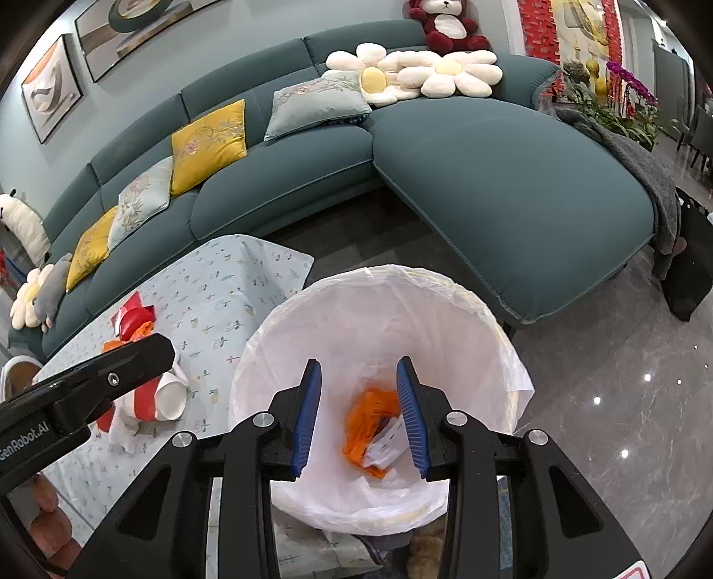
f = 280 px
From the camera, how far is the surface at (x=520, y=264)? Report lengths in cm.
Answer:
It's about 37.8cm away.
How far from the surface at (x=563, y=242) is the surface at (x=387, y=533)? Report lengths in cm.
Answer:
Around 46.0cm, point to point.
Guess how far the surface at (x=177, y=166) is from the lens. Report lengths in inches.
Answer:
Estimated at 36.9in.
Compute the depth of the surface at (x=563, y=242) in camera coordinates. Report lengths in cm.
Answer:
The camera is 35.5cm from the surface at (x=563, y=242).
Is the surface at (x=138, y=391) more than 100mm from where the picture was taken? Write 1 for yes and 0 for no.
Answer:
1
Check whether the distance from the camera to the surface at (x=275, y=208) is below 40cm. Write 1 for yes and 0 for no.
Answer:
0
